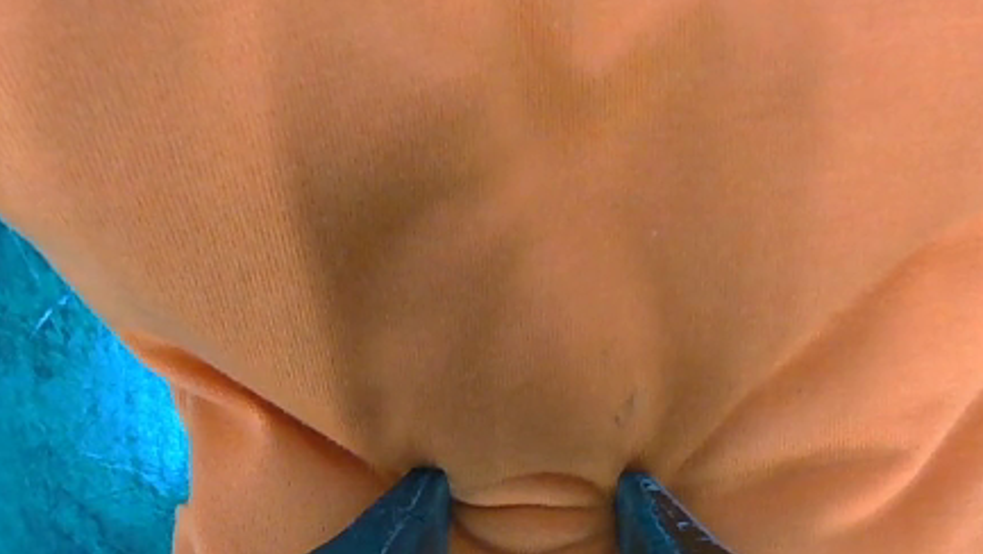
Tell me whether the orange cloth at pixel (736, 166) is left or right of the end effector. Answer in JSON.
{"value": "right"}
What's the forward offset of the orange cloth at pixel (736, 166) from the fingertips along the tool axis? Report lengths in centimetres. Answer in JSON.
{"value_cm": 1.7}
